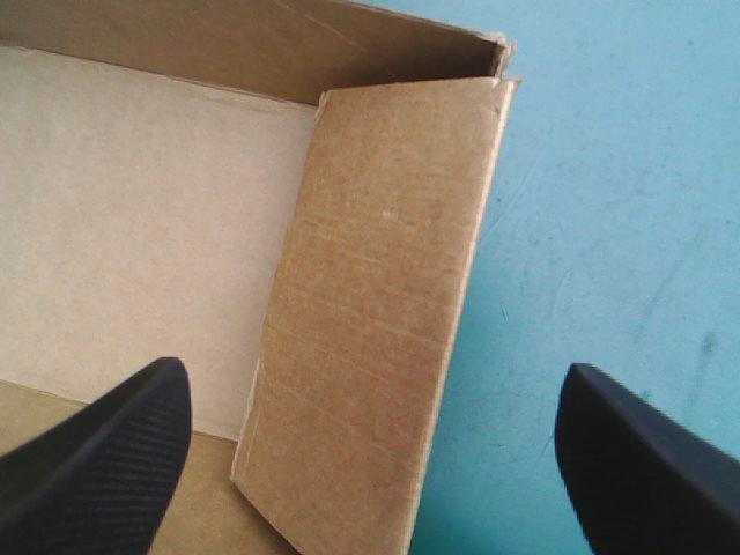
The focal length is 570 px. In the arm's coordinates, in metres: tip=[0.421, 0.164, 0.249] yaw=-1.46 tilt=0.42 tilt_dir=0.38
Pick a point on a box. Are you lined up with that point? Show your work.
Box: pixel (163, 230)
Going straight down, the gripper lands at: (408, 330)
Gap right in the picture ≈ -0.127 m
Gap up in the picture ≈ 0.048 m
Picture right, in the arm's axes = (cos(yaw), sin(yaw)) = (cos(-1.46), sin(-1.46)) = (0.111, -0.994)
Picture up, in the arm's axes = (-sin(yaw), cos(yaw)) = (0.994, 0.111)
Move = gap right * picture right + gap up * picture up = -0.127 * (0.111, -0.994) + 0.048 * (0.994, 0.111) = (0.034, 0.132) m
Target = tip + move = (0.421, 0.164) + (0.034, 0.132) = (0.455, 0.296) m
Length of the move = sqrt(0.034^2 + 0.132^2) = 0.136 m
Lined up (within 0.02 m)? 0.136 >= 0.02, so no
